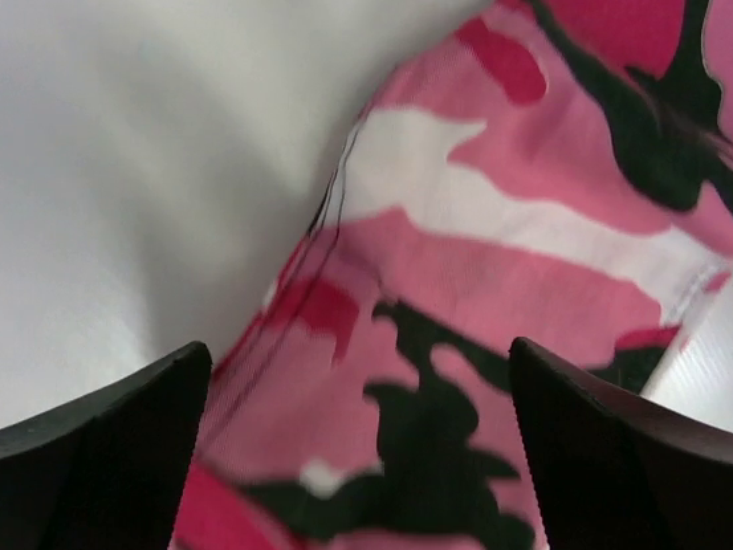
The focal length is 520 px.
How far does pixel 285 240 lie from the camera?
0.595 feet

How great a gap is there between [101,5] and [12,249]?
79 mm

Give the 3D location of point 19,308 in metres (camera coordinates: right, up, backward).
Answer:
(-0.111, -0.011, -0.163)

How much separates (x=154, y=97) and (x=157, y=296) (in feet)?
0.211

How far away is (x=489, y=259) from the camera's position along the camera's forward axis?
204 millimetres

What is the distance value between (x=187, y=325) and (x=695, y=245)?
216 mm

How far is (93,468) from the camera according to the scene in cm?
8.4

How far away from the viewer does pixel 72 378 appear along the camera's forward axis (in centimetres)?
17.1

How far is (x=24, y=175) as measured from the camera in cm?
15.7

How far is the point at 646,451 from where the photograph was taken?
0.077 meters

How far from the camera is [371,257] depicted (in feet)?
0.622

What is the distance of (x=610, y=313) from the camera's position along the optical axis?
0.224 metres

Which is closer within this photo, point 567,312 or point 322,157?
point 322,157

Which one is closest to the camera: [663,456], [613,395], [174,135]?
[663,456]

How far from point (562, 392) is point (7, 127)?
17.0cm

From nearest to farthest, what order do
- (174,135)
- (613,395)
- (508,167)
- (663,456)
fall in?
(663,456) → (613,395) → (174,135) → (508,167)

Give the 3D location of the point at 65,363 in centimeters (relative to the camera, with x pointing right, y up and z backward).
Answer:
(-10.0, -3.0, -17.0)

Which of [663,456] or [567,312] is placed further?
[567,312]

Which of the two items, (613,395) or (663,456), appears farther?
(613,395)

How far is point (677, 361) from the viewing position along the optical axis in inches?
9.48

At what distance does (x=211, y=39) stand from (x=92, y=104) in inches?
1.65

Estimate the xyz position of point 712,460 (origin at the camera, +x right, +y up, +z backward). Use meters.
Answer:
(0.044, -0.024, -0.065)

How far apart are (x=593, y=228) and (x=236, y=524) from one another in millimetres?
185
